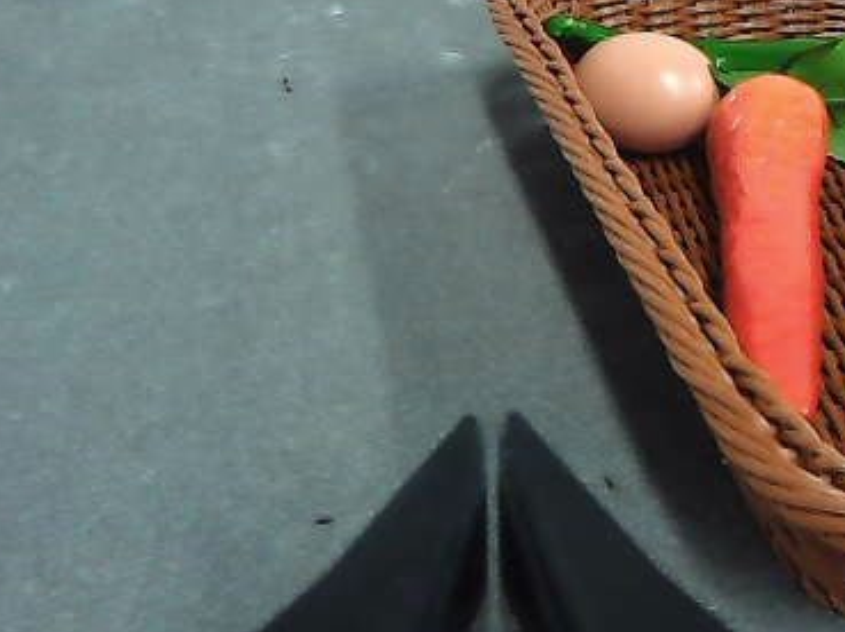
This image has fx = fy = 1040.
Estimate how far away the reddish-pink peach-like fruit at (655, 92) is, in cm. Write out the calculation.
Real span ≈ 4.8 cm
Edges: (621, 34), (686, 145)
Apparent span = sqrt((686 - 621)^2 + (145 - 34)^2) = 129 px
Depth = focal length * real span / apparent span = 1040 * 4.8 / 129 = 38.7 cm
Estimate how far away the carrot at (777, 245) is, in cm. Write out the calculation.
Real span ≈ 2.8 cm
Edges: (722, 244), (820, 246)
Apparent span = sqrt((820 - 722)^2 + (246 - 244)^2) = 98 px
Depth = focal length * real span / apparent span = 1040 * 2.8 / 98 = 29.7 cm
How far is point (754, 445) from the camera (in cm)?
20.0
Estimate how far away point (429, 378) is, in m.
0.309
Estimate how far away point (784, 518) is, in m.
0.195
